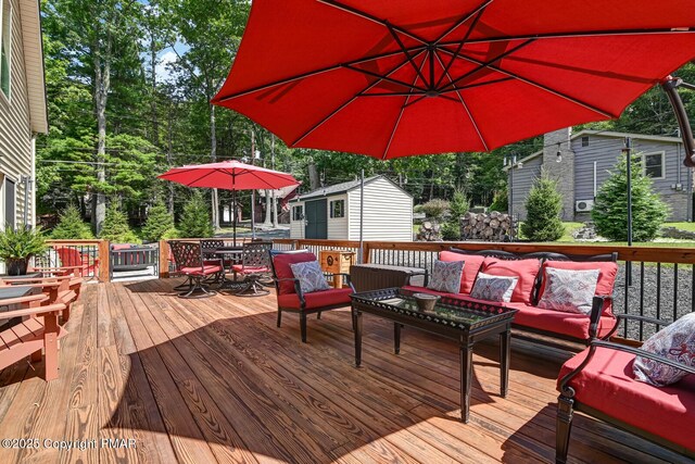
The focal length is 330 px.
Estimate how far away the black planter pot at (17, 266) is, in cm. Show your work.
Edge pixels: (5, 263), (28, 263)
Actual size ~ 27.3 cm
Size in pixels = 28 - 5 = 23 px
Distance = focal length * actual size / size in pixels = 330 * 27.3 / 23 = 391.7 cm
